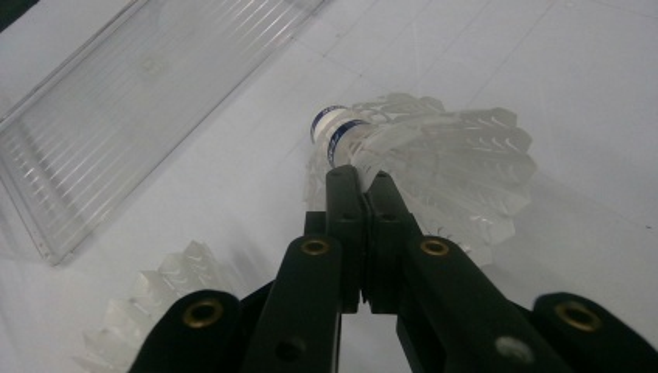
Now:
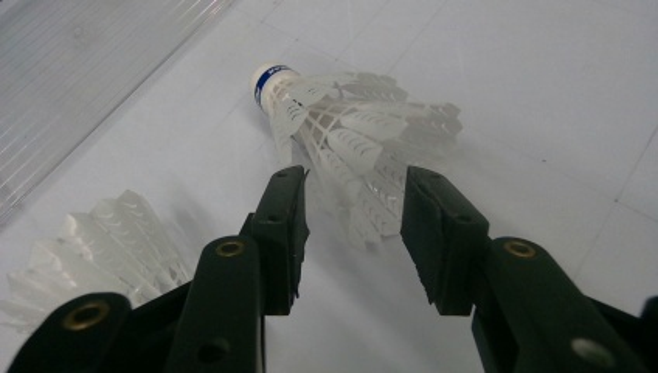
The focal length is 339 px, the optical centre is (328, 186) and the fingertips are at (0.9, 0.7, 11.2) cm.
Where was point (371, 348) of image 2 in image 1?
out of view
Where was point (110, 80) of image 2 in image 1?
[177, 112]
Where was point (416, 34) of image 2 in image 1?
[492, 73]
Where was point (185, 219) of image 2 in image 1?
[243, 262]
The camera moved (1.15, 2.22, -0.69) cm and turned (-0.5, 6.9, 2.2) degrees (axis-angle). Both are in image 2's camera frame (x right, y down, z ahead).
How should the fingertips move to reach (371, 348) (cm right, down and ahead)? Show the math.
Same point in image 1: out of view, so can't triangulate
Depth by eye ≈ 13.7 cm
Right of the camera = (x − centre x) × depth / focal length = (371 − 328) × 13.7 / 339 = 1.7 cm
Down from the camera = (y − centre y) × depth / focal length = (348 − 186) × 13.7 / 339 = 6.5 cm
Offset = (right, down, depth) − fingertips = (1.7, 6.5, 13.7) − (0.9, 0.7, 11.2) = (0.8, 5.8, 2.5) cm
Would the fingertips close on that exact spot? no
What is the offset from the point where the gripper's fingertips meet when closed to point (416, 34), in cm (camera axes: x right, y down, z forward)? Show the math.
Same point in image 1: (492, 73)
Lens distortion: small
Corrected for the turn = (492, 73) rotated by (0.5, -6.9, -2.2) degrees = (440, 70)
Parallax in y = 70 − 34 = 36 px
Pixels from centre = 70 − 186 = -116 px
Depth = (focal length × move down − pixels from centre × move ahead) / parallax = (339 × 2.22 − (-116) × (-0.69)) / 36 = (752.58 − 80.04) / 36 = 672.54 / 36 = 18.7 cm
Right of the camera = (x − centre x) × depth / focal length = (416 − 328) × 18.7 / 339 = 4.9 cm
Down from the camera = (y − centre y) × depth / focal length = (34 − 186) × 18.7 / 339 = -8.4 cm
Offset = (right, down, depth) − fingertips = (4.9, -8.4, 18.7) − (0.9, 0.7, 11.2) = (4.0, -9.1, 7.5) cm
Would the fingertips close on that exact spot? no
